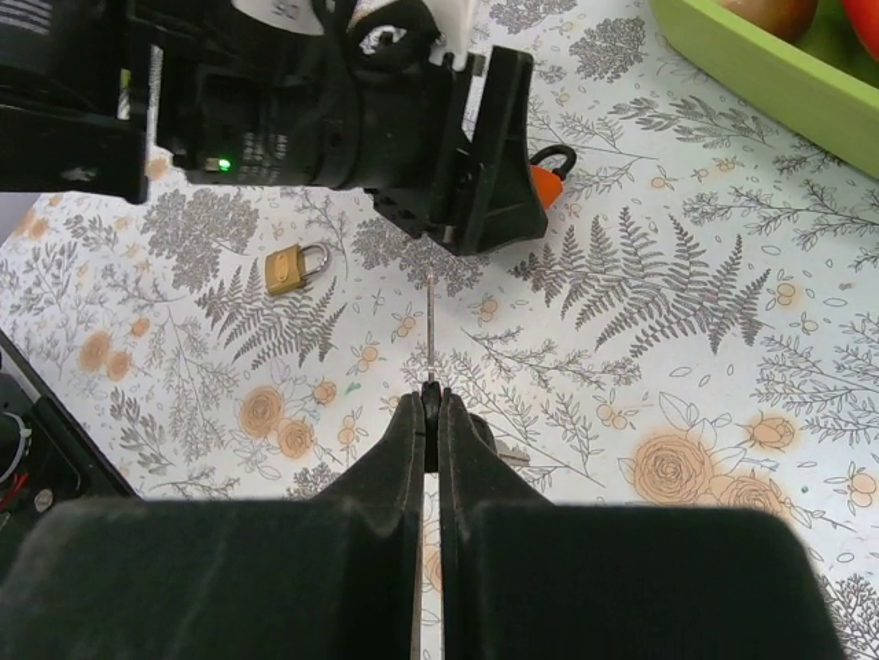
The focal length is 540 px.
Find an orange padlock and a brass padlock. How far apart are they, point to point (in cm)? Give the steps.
Orange padlock: at (547, 179), depth ~ 33.5 cm
Brass padlock: at (284, 264), depth ~ 44.1 cm
Difference in the image plane ~ 19.7 cm
Depth difference = 44.1 - 33.5 = 10.6 cm
Straight-line distance = sqrt(difference in the image plane**2 + depth difference**2) = sqrt(19.7**2 + 10.6**2) = 22.4 cm
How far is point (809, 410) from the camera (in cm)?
28.5
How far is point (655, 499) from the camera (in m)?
0.297
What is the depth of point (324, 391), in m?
0.399
